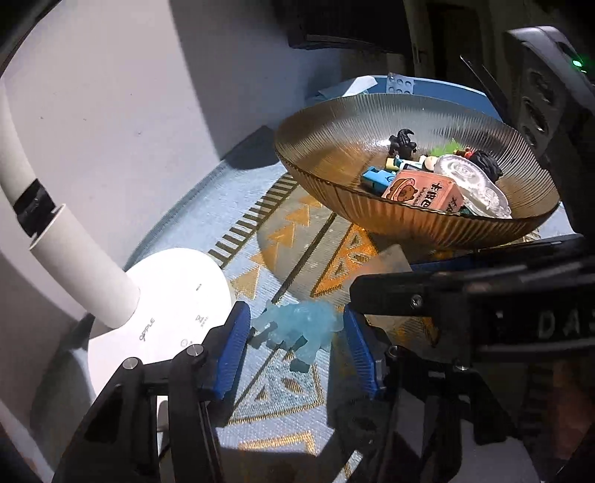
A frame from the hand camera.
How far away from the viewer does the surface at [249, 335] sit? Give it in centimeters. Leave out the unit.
13.4

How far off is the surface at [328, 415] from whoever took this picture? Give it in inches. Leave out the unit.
3.8

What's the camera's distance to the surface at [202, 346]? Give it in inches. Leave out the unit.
3.1

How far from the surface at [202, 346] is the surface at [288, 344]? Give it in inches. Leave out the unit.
2.2

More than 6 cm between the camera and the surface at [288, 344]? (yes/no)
yes

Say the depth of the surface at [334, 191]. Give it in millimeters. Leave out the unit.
110

